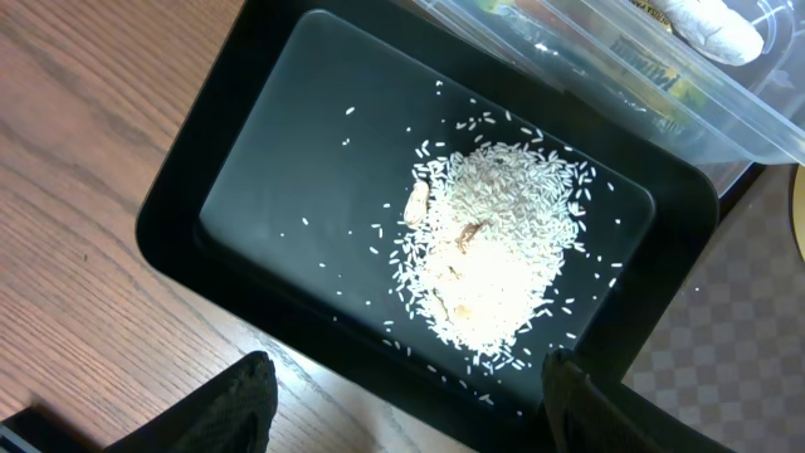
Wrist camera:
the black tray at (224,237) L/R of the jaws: Left.
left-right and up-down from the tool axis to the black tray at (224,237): 5 in left / 2 in down.
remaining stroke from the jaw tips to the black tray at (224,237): 6 in.
